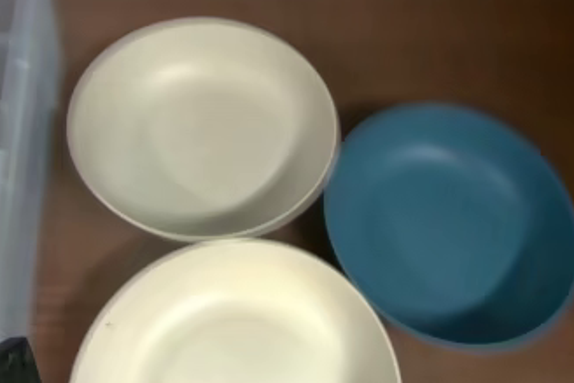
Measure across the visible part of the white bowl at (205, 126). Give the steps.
Physical span ≈ 20.1 cm
Opposite edges: (68, 139), (337, 118)
Span in the image = √((337 − 68)² + (139 − 118)²) = 270 px
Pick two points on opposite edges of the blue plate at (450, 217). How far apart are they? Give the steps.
Physical span ≈ 18.5 cm
Opposite edges: (416, 333), (498, 120)
Span in the image = √((498 − 416)² + (333 − 120)²) = 228 px
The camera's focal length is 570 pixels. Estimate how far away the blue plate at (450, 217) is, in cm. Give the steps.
Distance = focal length × physical span / span in the image = 570 × 18.5 / 228 = 46.2 cm
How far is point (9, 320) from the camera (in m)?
0.325
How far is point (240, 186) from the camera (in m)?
0.464
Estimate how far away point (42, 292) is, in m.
0.400
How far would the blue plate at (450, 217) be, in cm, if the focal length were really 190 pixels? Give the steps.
Distance = focal length × physical span / span in the image = 190 × 18.5 / 228 = 15.4 cm
